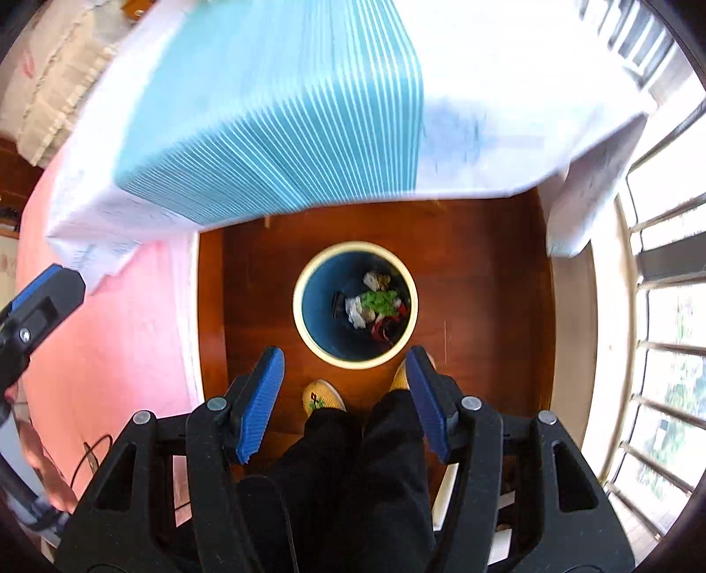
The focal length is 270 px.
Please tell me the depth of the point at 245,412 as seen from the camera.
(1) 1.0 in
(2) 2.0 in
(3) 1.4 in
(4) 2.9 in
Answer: (4) 2.9 in
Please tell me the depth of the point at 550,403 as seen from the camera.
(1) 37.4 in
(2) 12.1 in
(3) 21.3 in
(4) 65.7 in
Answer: (3) 21.3 in
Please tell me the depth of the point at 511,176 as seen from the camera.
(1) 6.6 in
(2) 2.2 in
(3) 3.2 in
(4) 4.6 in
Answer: (1) 6.6 in
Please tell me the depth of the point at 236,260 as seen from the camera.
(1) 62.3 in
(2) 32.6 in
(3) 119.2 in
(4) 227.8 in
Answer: (2) 32.6 in
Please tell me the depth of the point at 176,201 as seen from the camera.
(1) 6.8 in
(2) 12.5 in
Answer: (1) 6.8 in
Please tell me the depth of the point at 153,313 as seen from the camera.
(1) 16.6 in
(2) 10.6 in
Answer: (1) 16.6 in
